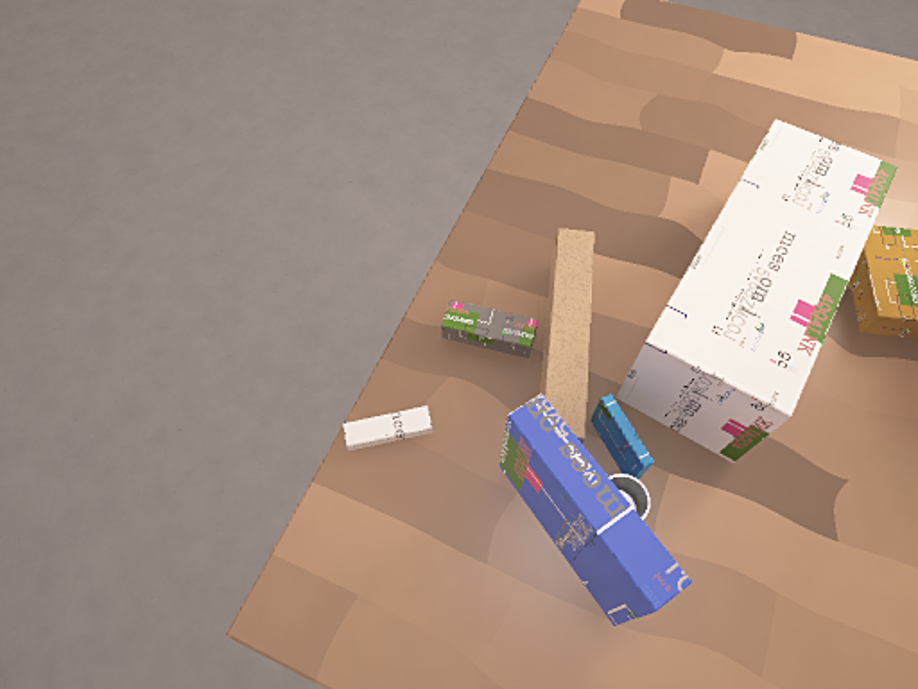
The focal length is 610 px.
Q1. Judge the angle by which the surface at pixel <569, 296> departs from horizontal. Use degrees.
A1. About 0 degrees.

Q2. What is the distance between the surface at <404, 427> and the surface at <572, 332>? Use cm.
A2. About 14 centimeters.

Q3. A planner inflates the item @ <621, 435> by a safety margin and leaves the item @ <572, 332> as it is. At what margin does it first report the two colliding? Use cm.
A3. About 1 centimeter.

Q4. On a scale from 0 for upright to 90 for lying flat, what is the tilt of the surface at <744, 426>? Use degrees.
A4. About 0 degrees.

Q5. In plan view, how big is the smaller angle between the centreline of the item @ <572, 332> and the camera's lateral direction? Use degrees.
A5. About 82 degrees.

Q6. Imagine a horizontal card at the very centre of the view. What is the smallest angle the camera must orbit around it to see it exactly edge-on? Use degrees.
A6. About 61 degrees.

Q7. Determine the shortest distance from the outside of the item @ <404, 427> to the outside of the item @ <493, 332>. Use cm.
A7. About 6 centimeters.

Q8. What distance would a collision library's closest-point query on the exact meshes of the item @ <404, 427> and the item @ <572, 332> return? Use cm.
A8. About 7 centimeters.

